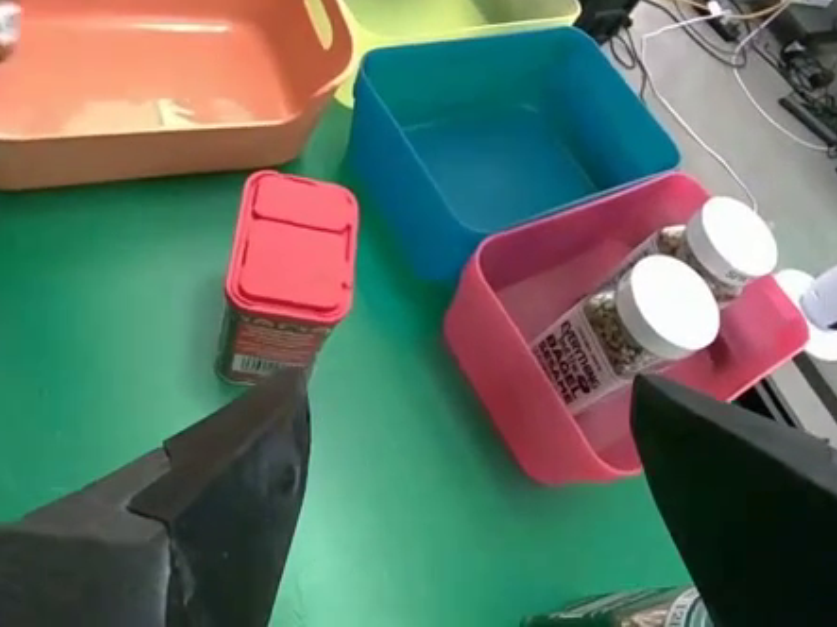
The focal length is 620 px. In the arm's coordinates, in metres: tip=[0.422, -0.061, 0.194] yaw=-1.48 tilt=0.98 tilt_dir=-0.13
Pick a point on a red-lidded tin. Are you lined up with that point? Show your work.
Red-lidded tin: pixel (290, 276)
Spot straight below the gripper: (302, 570)
Error right in the picture ~ -0.030 m
Error up in the picture ~ 0.087 m
Picture right, in the arm's axes = (cos(yaw), sin(yaw)) = (cos(-1.48), sin(-1.48)) = (0.091, -0.996)
Picture up, in the arm's axes = (-sin(yaw), cos(yaw)) = (0.996, 0.091)
Move = error right * picture right + error up * picture up = -0.030 * (0.091, -0.996) + 0.087 * (0.996, 0.091) = (0.084, 0.038) m
New position = tip + move = (0.422, -0.061) + (0.084, 0.038) = (0.506, -0.023) m
Distance to move = sqrt(0.084**2 + 0.038**2) = 0.092 m
Lined up (within 0.02 m)? 0.092 >= 0.02, so no
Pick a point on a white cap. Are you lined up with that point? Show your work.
White cap: pixel (667, 306)
Spot straight below the gripper: (302, 570)
Error right in the picture ~ 0.125 m
Error up in the picture ~ 0.092 m
Picture right, in the arm's axes = (cos(yaw), sin(yaw)) = (cos(-1.48), sin(-1.48)) = (0.091, -0.996)
Picture up, in the arm's axes = (-sin(yaw), cos(yaw)) = (0.996, 0.091)
Move = error right * picture right + error up * picture up = 0.125 * (0.091, -0.996) + 0.092 * (0.996, 0.091) = (0.103, -0.116) m
New position = tip + move = (0.422, -0.061) + (0.103, -0.116) = (0.525, -0.177) m
Distance to move = sqrt(0.103**2 + (-0.116)**2) = 0.155 m
Lined up (within 0.02 m)? 0.155 >= 0.02, so no
